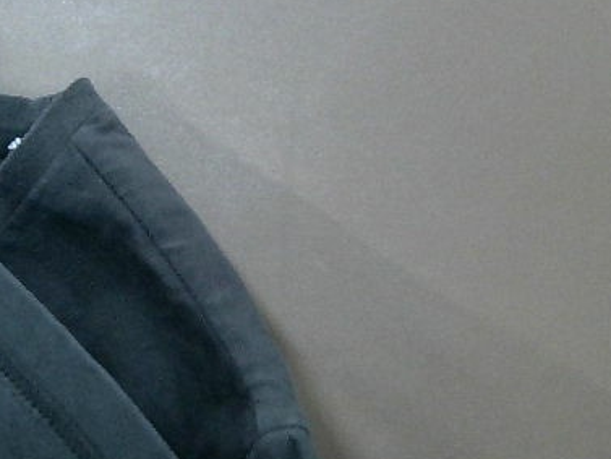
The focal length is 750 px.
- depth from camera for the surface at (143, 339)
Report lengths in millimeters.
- 226 mm
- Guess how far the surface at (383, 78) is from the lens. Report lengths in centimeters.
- 24.9 cm
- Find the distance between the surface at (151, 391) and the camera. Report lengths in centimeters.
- 22.2 cm
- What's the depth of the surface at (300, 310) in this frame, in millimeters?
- 231 mm
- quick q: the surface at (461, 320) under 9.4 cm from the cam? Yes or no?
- No
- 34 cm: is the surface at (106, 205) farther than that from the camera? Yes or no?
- No
